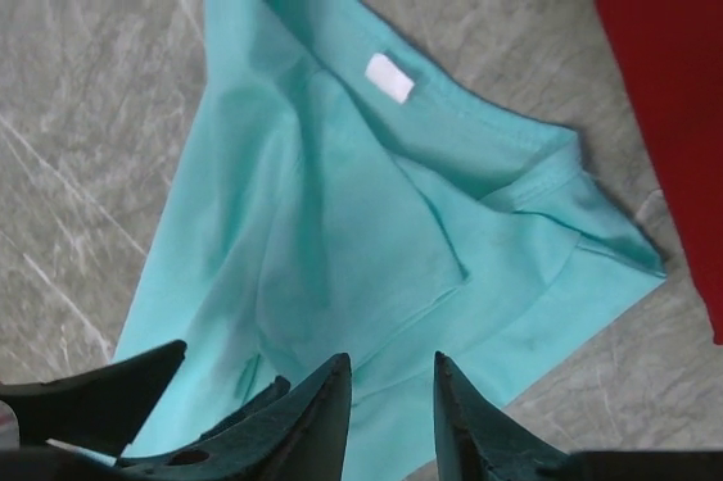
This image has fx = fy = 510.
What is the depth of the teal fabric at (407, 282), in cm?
31.3
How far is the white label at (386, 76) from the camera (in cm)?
25.0
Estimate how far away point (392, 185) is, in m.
0.265
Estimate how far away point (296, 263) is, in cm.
29.9
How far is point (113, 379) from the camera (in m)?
0.280
